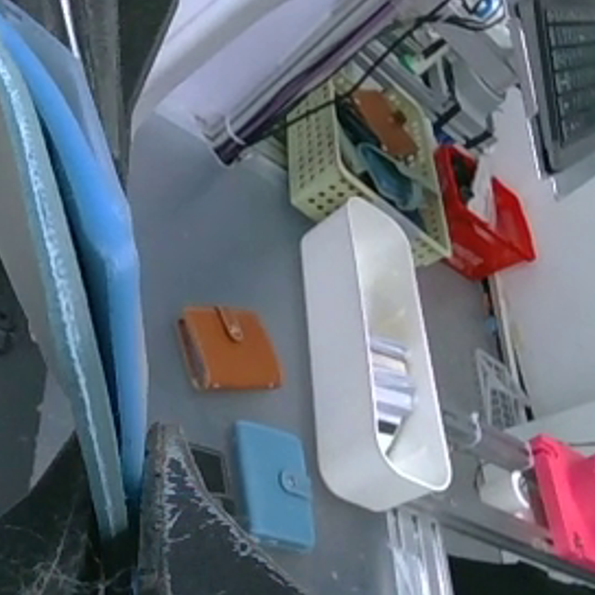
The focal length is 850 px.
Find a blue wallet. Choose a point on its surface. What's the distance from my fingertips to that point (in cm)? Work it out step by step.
Where the fingertips would meet: pixel (132, 444), depth ~ 14.8 cm
Blue wallet: pixel (272, 473), depth ~ 74.0 cm
Ahead = object depth - fingertip depth = 74.0 - 14.8 = 59.2 cm
Right of the fingertips ~ 8.9 cm
Down from the fingertips ~ 12.5 cm
Straight-line distance = sqrt(ahead**2 + right**2 + down**2) = sqrt(59.2**2 + 8.9**2 + 12.5**2) = 61.2 cm
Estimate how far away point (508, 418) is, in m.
2.868
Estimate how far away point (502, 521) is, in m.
0.939
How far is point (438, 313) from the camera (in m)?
2.911
